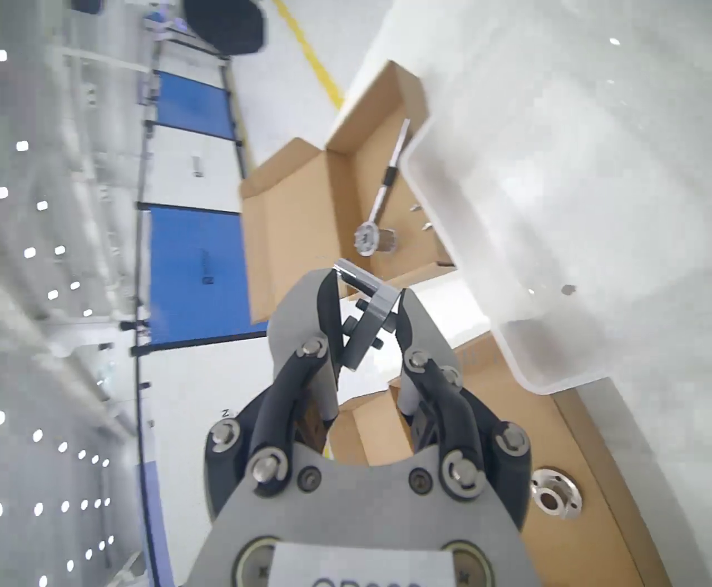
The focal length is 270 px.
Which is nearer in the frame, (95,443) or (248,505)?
(248,505)

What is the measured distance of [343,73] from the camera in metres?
1.43

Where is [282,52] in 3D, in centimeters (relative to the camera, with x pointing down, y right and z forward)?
(-193.3, -56.4, 200.6)

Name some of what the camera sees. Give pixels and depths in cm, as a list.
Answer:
- small grey metal bracket (374, 312): 12.7 cm

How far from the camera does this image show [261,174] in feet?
2.00

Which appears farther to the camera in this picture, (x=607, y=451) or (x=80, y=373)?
(x=80, y=373)

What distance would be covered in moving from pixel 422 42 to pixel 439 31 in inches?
1.24

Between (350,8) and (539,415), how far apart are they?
207.1 cm

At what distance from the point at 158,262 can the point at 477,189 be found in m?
2.28

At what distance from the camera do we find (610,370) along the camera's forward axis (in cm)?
23.9

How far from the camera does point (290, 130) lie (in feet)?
6.26

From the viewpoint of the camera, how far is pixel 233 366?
2.01 metres

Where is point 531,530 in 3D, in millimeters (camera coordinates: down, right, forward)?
(283, 215, 295)

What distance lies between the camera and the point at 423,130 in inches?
13.29

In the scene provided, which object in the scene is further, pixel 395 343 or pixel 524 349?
pixel 395 343

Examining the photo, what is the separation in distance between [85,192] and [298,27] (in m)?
2.97

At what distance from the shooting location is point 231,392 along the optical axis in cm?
191.1

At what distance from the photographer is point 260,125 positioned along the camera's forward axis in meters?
2.35
